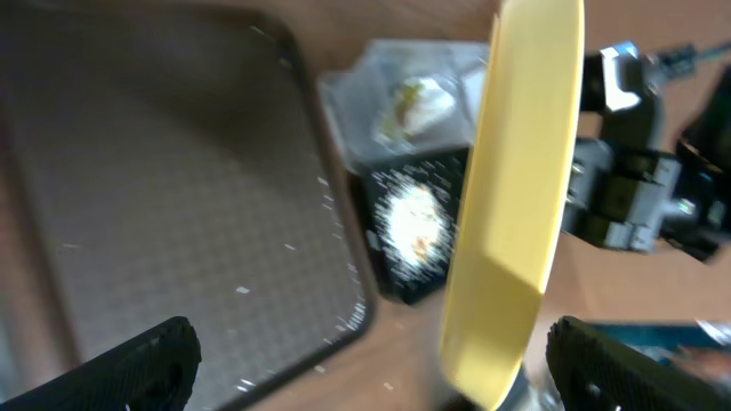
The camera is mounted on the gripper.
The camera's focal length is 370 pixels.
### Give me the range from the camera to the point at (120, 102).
The camera is 13.1 inches from the point at (120, 102).

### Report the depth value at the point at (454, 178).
That's 24.5 inches.

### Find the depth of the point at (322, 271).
Roughly 17.0 inches from the viewpoint.

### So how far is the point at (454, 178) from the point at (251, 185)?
~13.8 inches

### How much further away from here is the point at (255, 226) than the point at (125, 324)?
The point at (255, 226) sits 3.4 inches further back.

